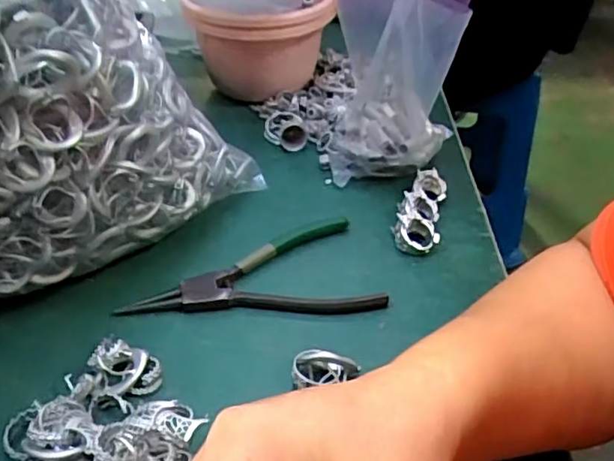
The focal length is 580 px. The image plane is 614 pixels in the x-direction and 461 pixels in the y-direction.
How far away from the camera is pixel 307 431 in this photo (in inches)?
6.87

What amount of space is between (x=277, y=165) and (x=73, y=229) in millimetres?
214

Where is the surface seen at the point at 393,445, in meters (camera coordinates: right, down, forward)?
(0.026, 0.066, 0.177)

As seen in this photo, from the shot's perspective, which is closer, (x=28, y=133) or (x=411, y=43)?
(x=28, y=133)

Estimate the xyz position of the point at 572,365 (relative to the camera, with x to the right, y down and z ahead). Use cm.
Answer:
(11.5, 5.8, 25.3)

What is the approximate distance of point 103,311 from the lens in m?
0.366

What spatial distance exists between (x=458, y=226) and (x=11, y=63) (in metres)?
0.316

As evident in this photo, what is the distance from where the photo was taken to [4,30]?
0.843 ft

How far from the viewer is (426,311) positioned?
37.1cm

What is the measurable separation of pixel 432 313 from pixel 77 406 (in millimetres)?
215

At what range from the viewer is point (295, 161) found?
0.509 meters

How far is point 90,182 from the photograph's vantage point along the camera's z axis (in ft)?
1.017

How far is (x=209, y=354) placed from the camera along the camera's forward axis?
34.6 centimetres

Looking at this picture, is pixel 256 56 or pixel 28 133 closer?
pixel 28 133

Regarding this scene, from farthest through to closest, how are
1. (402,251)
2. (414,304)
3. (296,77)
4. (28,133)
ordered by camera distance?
(296,77) → (402,251) → (414,304) → (28,133)

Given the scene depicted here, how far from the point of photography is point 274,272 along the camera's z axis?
0.395 metres

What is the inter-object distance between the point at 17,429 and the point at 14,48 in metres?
0.189

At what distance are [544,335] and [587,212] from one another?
141.5 cm

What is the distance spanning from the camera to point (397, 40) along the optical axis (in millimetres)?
416

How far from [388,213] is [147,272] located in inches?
7.33

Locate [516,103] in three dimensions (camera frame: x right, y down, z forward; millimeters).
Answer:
(399, -240, 1113)

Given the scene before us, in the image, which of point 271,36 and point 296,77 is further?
point 296,77

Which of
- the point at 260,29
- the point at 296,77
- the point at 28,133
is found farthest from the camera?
the point at 296,77
